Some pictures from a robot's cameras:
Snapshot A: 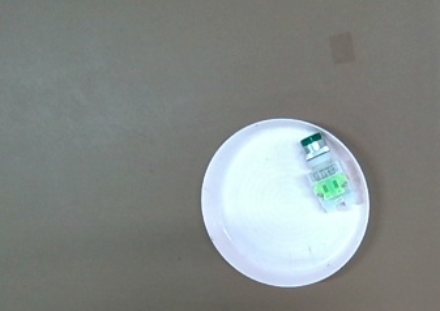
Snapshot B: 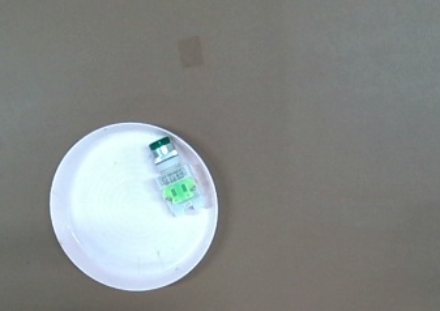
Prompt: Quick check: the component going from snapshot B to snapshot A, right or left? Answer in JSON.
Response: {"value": "right"}

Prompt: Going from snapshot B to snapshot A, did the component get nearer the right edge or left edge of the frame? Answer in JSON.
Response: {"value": "right edge"}

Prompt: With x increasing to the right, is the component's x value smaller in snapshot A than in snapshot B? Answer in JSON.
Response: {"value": "no"}

